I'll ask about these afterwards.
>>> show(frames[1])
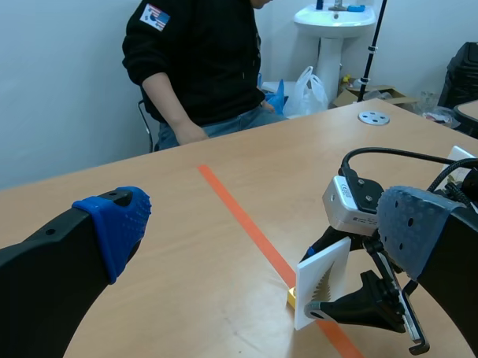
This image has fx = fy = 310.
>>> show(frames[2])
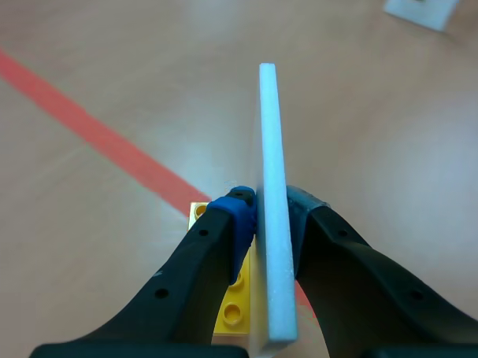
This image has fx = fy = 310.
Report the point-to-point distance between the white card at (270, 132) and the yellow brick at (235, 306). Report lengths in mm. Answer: 102 mm
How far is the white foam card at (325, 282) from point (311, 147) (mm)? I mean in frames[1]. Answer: 404 mm
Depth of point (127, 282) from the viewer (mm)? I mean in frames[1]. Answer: 384 mm
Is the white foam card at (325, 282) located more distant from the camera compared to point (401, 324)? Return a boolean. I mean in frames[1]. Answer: true
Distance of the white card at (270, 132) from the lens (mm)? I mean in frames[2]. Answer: 111 mm
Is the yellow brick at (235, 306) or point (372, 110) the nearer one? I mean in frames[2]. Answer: the yellow brick at (235, 306)
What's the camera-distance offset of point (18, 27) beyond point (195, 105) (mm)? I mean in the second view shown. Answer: 64 mm
